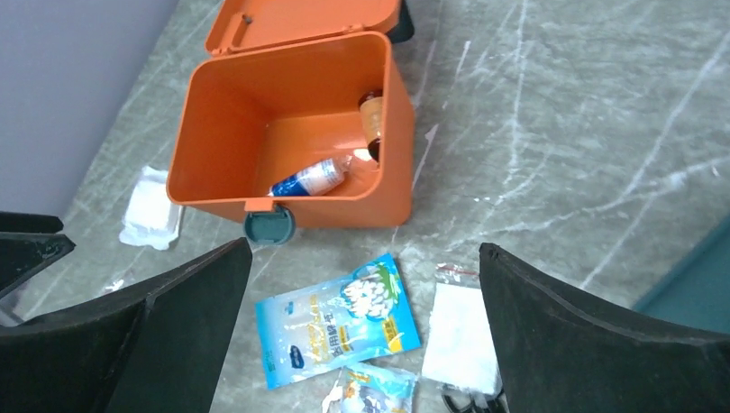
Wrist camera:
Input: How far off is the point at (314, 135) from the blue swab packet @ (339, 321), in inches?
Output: 8.9 inches.
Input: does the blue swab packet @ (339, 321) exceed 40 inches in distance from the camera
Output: No.
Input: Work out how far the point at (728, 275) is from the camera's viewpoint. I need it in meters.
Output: 0.310 meters.
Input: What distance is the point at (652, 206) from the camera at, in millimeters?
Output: 344 millimeters.
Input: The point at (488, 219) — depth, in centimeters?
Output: 39.0 centimeters.
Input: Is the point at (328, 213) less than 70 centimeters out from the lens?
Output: Yes.
